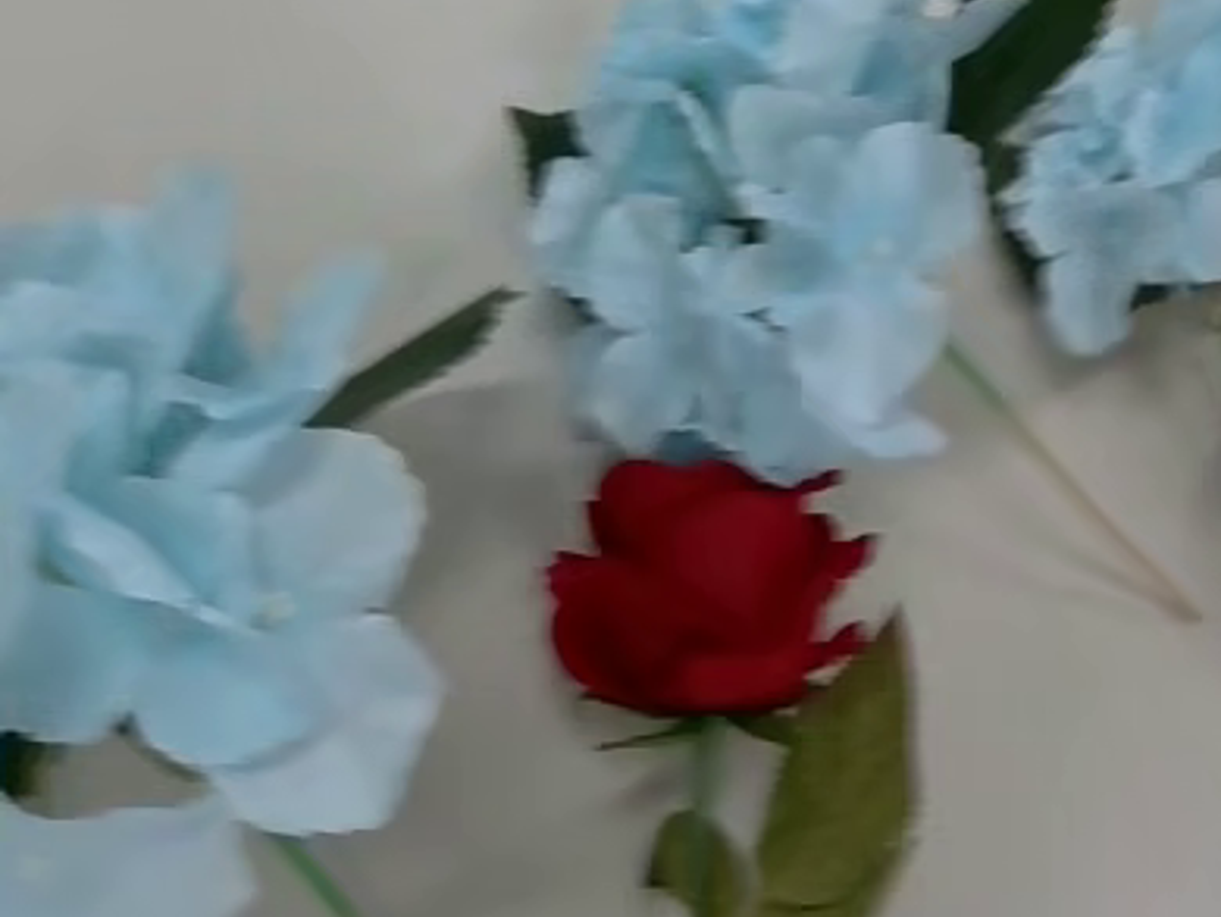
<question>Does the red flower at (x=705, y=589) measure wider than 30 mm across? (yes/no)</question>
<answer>yes</answer>
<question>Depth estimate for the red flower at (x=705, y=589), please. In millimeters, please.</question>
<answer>283 mm</answer>
